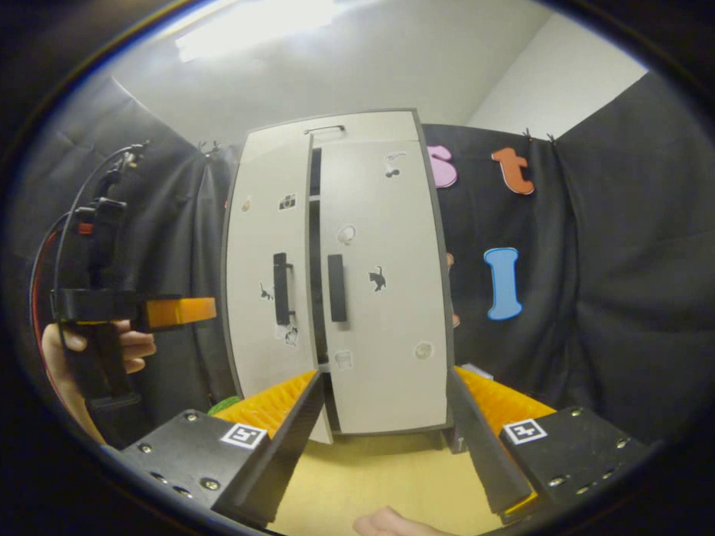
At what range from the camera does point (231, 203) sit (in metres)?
0.571

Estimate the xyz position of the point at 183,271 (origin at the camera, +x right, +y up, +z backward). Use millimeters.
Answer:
(-661, -13, -755)

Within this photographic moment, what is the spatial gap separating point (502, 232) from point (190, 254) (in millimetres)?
1228

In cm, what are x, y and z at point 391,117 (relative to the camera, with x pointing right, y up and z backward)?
(8.7, 51.4, -60.3)

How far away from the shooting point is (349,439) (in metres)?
0.566

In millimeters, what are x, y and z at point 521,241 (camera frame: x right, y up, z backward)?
(667, 129, -834)

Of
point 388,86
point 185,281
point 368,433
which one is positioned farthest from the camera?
point 388,86

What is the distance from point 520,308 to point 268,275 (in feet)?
2.983

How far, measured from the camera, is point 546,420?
54 mm

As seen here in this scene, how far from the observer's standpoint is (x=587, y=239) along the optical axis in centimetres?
70.6

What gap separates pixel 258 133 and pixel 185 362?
0.956 m

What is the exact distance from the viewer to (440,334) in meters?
0.479

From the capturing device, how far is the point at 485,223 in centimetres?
85.4

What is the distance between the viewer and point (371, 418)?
457 mm

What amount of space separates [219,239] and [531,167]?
1.402 meters

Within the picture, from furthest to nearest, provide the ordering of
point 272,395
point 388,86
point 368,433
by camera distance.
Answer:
point 388,86
point 368,433
point 272,395

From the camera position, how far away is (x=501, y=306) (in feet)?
2.701

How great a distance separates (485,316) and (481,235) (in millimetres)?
354

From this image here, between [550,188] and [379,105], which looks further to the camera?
[379,105]

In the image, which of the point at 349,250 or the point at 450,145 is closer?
the point at 349,250

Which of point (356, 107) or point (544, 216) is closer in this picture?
point (544, 216)

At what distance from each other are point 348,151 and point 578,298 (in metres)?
1.139

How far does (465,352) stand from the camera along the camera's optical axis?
0.826 m
